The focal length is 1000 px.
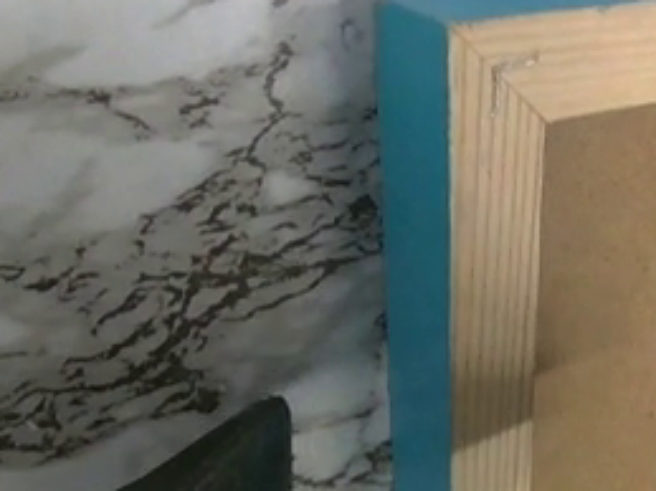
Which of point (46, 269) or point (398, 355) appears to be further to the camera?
point (398, 355)

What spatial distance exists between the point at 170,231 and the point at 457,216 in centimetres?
3.8

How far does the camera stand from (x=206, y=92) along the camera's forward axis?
13.2 centimetres

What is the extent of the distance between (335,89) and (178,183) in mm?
24

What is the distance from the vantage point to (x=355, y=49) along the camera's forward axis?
0.452ft

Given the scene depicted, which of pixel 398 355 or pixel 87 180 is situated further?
pixel 398 355

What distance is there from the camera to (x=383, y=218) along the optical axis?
14.9 cm

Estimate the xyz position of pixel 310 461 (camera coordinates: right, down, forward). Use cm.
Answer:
(-0.3, 3.5, 16.2)

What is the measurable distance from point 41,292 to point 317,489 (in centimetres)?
5.7

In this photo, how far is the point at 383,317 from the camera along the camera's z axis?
15.6cm

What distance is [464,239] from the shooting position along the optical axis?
5.21 inches

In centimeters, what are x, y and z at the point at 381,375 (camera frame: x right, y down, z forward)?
(0.9, 2.1, 16.1)

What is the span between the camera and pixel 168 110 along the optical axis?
13.1cm

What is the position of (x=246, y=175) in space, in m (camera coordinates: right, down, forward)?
(-0.010, -0.009, 0.139)

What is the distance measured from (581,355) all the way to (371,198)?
44 mm

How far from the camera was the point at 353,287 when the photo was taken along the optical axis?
152mm

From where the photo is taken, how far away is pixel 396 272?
0.149 meters

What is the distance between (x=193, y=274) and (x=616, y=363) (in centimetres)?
7.2

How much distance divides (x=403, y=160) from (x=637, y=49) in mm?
35

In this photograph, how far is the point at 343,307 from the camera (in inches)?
6.02
